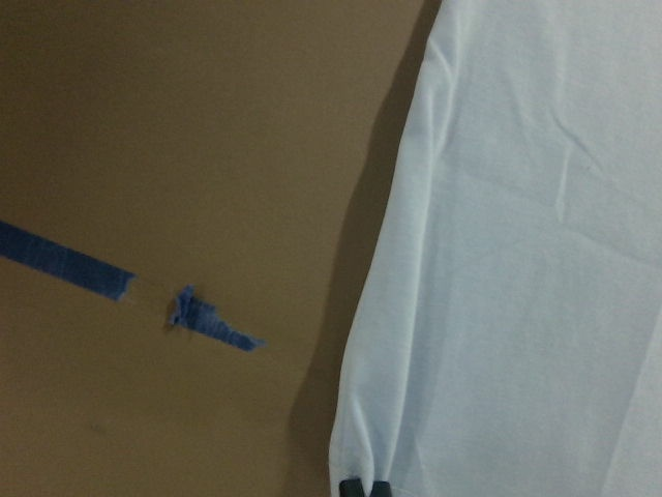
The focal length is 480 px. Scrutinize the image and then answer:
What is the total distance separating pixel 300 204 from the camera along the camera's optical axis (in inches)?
7.01

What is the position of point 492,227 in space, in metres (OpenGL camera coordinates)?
(0.065, 0.010, -0.194)

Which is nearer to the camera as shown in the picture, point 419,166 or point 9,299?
point 9,299

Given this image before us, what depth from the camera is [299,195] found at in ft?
0.58

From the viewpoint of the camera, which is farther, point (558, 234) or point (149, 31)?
point (558, 234)

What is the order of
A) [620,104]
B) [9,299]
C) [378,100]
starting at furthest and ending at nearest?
[620,104] > [378,100] > [9,299]

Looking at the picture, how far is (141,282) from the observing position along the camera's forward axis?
0.17m

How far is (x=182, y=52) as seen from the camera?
173 millimetres

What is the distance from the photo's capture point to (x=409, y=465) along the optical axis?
181mm

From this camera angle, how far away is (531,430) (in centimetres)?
19.3

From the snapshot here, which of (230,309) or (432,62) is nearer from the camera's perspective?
(230,309)

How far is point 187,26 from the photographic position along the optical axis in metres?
0.17

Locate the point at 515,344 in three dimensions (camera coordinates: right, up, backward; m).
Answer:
(0.074, -0.037, -0.193)

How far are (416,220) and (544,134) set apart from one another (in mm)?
70

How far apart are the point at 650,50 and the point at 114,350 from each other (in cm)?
25.6

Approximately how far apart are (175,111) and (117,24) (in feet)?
0.12

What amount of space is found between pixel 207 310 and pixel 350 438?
0.07 meters

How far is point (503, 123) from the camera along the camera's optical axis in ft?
0.65

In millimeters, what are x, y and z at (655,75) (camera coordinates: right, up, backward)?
(146, 80, -216)

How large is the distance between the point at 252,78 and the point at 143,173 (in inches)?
2.08

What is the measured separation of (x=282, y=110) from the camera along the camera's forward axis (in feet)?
0.59

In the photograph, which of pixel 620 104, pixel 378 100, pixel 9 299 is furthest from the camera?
pixel 620 104
